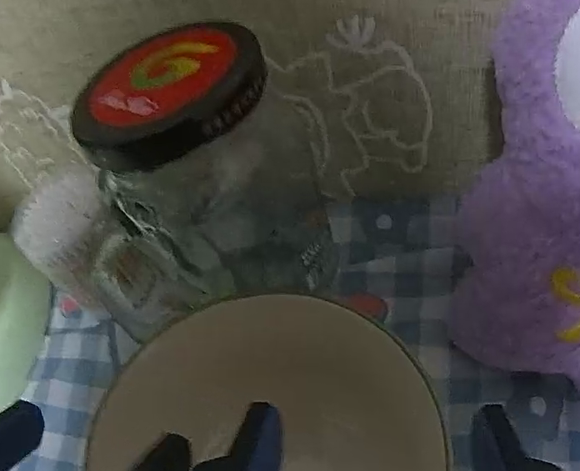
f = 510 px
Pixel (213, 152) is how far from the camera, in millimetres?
162 millimetres
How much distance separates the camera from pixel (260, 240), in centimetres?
19.7 centimetres
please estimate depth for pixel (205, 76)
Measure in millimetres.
160 millimetres
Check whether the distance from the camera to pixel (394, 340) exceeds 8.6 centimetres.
Yes
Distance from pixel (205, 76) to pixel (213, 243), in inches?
2.4 inches
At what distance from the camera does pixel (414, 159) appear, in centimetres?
26.3 centimetres
